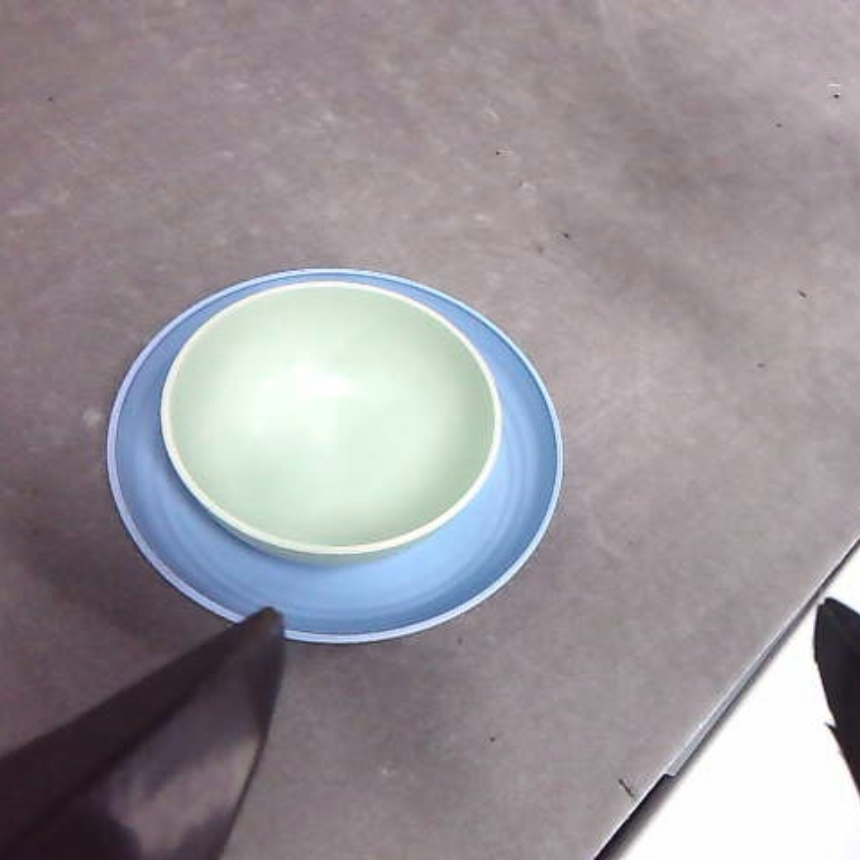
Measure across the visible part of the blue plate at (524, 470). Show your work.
Physical span ≈ 20.4 cm
Edges: (108, 455), (561, 455)
Apparent span = 561 - 108 = 453 px
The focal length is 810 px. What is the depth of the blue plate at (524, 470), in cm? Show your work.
Depth = focal length × physical span / apparent span = 810 × 20.4 / 453 = 36.5 cm
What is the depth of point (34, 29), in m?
0.500
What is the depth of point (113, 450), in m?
0.349
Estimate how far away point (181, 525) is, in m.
0.347
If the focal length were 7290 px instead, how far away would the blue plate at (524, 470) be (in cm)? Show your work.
Depth = focal length × physical span / apparent span = 7290 × 20.4 / 453 = 328.3 cm
